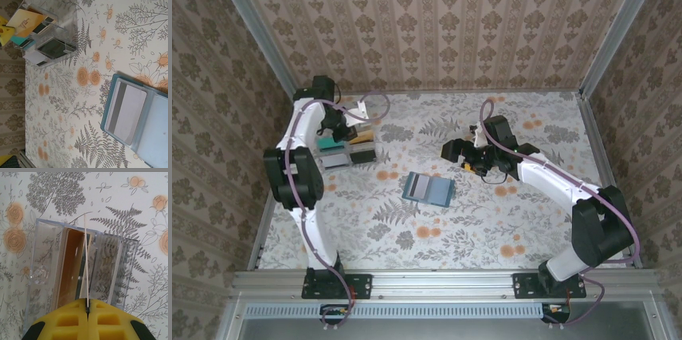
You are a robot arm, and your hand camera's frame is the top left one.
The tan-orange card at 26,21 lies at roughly thirty-two centimetres from the camera.
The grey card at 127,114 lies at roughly twenty-six centimetres from the camera.
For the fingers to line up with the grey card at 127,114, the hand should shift four centimetres to the right.
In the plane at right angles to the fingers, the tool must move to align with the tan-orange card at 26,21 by fourteen centimetres to the left and six centimetres up.
